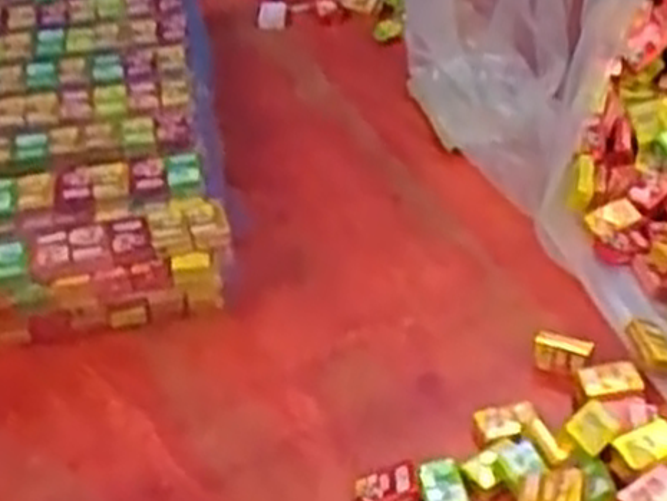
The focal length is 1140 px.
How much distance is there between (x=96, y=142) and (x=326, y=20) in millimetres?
239

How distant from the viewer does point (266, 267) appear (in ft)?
1.86

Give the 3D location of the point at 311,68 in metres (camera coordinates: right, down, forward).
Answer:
(-0.013, -0.114, 0.728)

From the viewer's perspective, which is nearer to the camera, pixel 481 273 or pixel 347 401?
pixel 347 401

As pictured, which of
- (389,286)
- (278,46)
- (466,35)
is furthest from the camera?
(278,46)

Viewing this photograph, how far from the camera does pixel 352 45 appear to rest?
2.450 feet

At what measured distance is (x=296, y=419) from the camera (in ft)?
1.58

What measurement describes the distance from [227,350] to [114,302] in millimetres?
54

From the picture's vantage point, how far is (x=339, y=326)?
1.725ft

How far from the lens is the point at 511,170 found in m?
0.60

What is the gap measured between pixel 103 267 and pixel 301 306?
92 millimetres

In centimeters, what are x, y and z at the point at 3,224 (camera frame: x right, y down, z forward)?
(-14.9, -1.1, 53.9)

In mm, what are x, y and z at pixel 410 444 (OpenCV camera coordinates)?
(32, 79, 461)

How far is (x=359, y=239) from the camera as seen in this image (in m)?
0.57

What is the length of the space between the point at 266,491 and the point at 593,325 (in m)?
0.16

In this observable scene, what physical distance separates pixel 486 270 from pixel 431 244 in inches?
1.57

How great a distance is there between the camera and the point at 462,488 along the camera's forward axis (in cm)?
43.0

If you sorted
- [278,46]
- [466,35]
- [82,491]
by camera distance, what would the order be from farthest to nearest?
[278,46] → [466,35] → [82,491]

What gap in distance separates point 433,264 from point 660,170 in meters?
0.12

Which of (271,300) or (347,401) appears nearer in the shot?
(347,401)

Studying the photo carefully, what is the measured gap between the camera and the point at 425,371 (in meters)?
0.50

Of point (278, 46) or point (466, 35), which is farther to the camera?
point (278, 46)

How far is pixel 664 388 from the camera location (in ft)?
1.52
